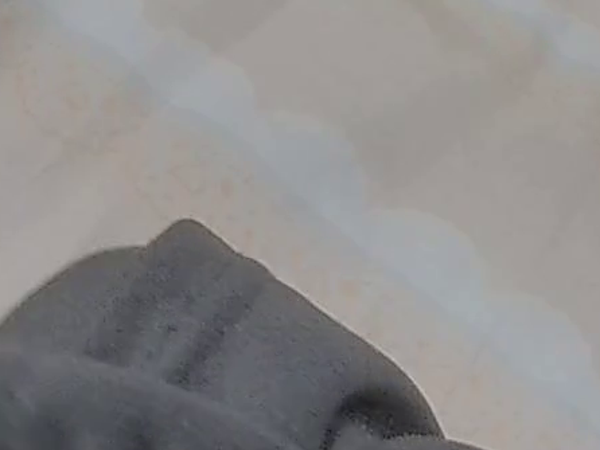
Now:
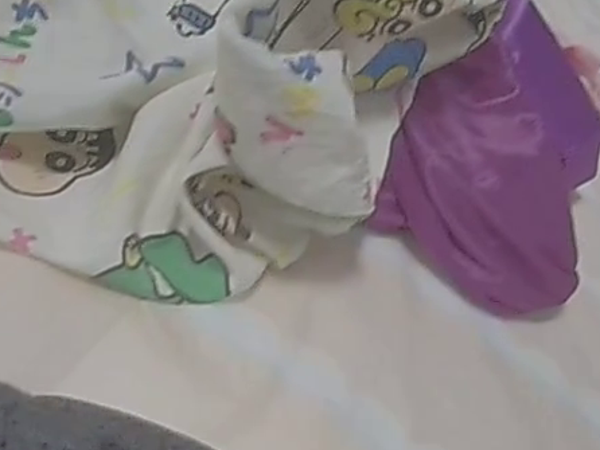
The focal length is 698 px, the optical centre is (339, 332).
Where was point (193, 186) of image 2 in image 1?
out of view
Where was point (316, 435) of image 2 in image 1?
[594, 117]
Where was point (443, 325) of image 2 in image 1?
out of view
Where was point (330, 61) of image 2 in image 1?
out of view
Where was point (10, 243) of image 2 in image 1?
out of view
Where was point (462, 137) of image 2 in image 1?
out of view
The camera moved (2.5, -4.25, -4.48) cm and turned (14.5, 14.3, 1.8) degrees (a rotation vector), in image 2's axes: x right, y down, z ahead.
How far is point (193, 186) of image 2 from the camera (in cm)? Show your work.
In image 1: out of view, so can't triangulate
Depth: about 21.5 cm
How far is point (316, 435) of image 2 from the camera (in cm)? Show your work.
In image 1: (594, 117)
Lens distortion: too large to triangulate
Depth: about 21.8 cm
